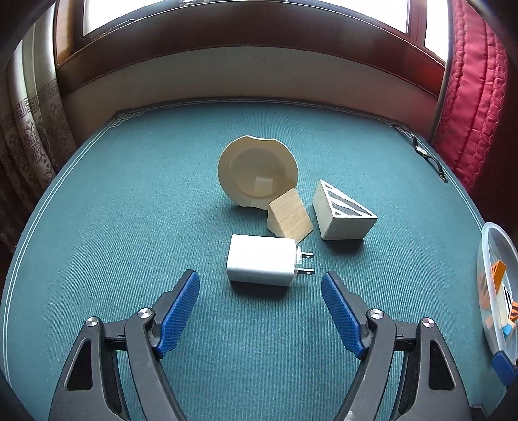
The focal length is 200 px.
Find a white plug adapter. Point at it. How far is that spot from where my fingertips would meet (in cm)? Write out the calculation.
Where the fingertips would meet: at (258, 271), depth ~ 13.1 cm
White plug adapter: at (268, 260), depth ~ 12.2 cm
Forward = object depth - fingertip depth = 12.2 - 13.1 = -0.9 cm
Right of the fingertips ~ 0.6 cm
Down from the fingertips ~ -0.9 cm
Straight-line distance = sqrt(forward**2 + right**2 + down**2) = sqrt((-0.9)**2 + 0.6**2 + (-0.9)**2) = 1.4 cm
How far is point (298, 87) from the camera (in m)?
0.36
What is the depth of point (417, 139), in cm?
33.7
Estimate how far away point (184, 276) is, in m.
0.10
